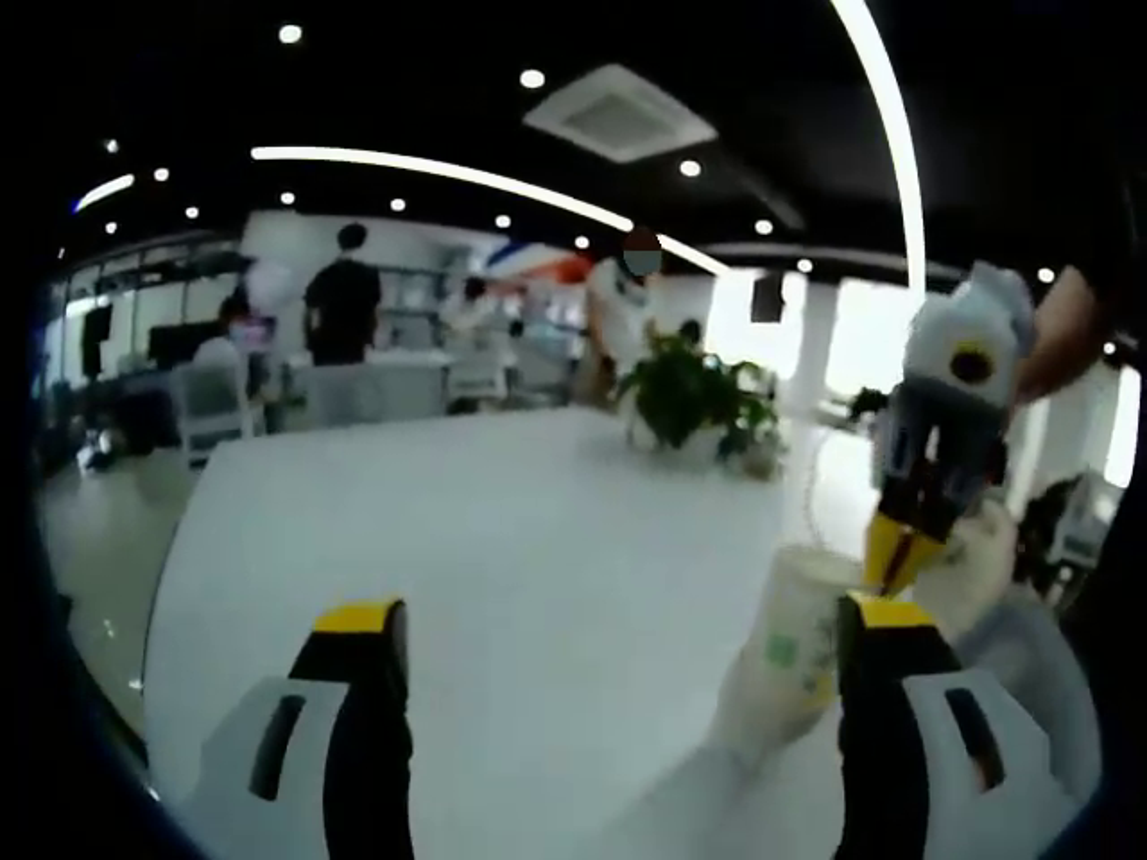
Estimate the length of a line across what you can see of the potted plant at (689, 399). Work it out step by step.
Actual span: about 40.7 cm
Opposite edges: (626, 375), (778, 433)
Apparent span = sqrt((778 - 626)^2 + (433 - 375)^2) = 163 px
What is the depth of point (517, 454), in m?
0.859
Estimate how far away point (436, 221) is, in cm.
410.7
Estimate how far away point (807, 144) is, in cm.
207.6
